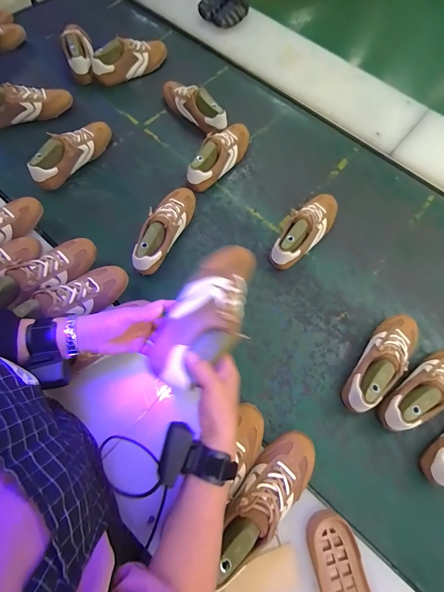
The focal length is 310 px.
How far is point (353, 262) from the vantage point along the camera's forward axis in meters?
0.798

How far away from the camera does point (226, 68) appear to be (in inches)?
41.60

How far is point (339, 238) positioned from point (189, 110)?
1.929 feet

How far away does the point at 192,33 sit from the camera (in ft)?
3.488

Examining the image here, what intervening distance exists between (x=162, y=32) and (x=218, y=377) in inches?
52.73

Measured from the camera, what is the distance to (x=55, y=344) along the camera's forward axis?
41.5cm

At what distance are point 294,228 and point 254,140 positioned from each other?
0.375 meters

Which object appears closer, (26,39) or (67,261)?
(67,261)

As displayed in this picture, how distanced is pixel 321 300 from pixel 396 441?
34.2 cm

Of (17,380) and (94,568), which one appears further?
(17,380)

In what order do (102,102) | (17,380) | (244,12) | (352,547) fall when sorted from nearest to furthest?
1. (17,380)
2. (352,547)
3. (102,102)
4. (244,12)

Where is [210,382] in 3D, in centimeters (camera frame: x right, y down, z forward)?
(-1.5, 11.3, 39.7)

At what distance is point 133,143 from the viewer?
36.72 inches

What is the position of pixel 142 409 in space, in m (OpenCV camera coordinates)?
(-0.151, 0.216, 0.580)

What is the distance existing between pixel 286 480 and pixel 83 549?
0.342 meters

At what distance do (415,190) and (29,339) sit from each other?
1.012 m

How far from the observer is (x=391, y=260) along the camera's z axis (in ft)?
2.641

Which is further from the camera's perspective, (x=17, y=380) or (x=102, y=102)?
(x=102, y=102)

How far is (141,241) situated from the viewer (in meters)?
0.692

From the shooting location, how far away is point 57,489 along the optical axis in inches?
10.18

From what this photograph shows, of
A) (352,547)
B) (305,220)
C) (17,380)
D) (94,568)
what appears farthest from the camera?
(305,220)

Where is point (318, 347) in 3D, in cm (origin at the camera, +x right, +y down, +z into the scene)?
(22.4, 12.0, 70.8)

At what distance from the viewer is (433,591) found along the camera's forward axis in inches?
21.75
